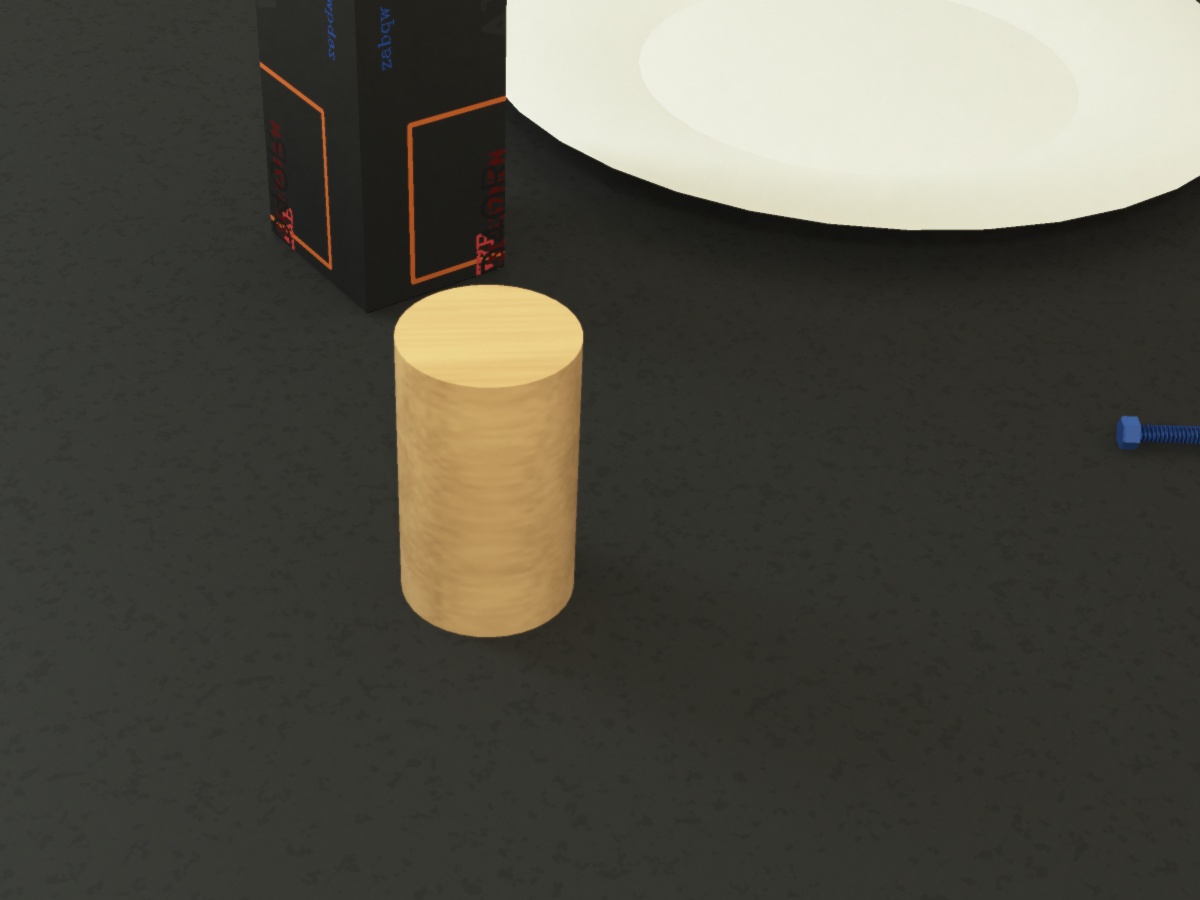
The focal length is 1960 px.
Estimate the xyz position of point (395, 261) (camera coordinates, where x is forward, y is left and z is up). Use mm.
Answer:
(454, 47, 44)

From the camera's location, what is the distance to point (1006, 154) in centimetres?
52.6

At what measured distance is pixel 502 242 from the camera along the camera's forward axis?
47.1 centimetres

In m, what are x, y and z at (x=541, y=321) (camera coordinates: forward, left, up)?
(0.352, 0.011, 0.023)

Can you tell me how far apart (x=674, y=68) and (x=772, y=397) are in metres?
0.160

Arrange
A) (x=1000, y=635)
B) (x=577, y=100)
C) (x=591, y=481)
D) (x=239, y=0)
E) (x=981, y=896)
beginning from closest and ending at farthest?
1. (x=981, y=896)
2. (x=1000, y=635)
3. (x=591, y=481)
4. (x=577, y=100)
5. (x=239, y=0)

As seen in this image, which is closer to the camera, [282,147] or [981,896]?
[981,896]

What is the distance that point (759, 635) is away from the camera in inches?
14.63

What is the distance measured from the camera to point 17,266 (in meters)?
0.469

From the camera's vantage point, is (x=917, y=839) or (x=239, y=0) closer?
(x=917, y=839)

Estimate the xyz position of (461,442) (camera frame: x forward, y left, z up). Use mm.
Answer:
(342, 24, 1)

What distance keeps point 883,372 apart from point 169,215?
0.183 meters

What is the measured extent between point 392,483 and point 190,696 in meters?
0.072

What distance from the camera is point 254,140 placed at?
525 mm

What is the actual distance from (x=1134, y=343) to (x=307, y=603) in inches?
8.18

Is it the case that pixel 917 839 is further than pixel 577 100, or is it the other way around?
pixel 577 100

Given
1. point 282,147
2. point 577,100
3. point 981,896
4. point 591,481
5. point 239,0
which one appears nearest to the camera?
point 981,896

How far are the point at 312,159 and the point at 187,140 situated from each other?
0.085 m

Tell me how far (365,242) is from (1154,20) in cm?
26.9

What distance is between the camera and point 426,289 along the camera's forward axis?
46.4 cm

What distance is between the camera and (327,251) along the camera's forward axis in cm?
46.3

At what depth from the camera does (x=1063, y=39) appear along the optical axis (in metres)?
0.584

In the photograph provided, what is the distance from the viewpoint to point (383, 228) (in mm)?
447
